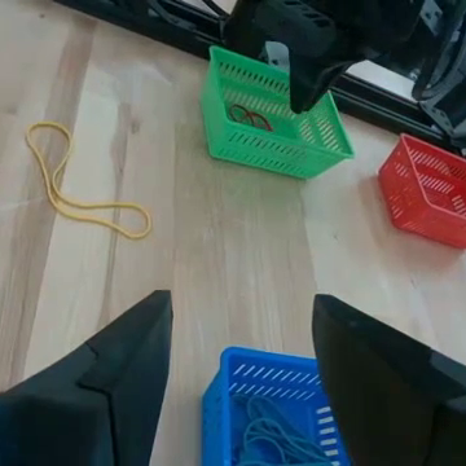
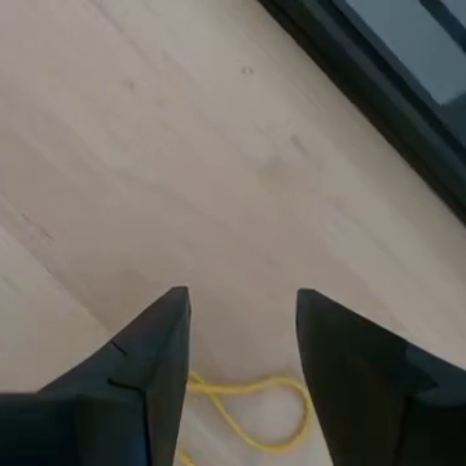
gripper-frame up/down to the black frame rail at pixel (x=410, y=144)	25 mm up
